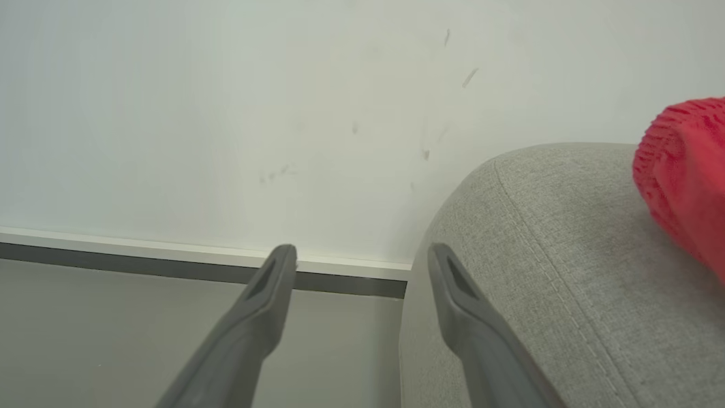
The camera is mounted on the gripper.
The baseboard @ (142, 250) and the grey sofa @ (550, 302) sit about 0.56 m from each other.
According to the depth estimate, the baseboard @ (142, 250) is 0.50 m from the camera.
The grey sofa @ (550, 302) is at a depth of 0.13 m.
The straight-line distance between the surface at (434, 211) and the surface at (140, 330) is 0.44 m.
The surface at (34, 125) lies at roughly 0.43 m from the camera.
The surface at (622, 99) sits 0.36 m from the camera.
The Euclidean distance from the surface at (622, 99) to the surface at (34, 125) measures 0.71 m.
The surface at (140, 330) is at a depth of 0.45 m.
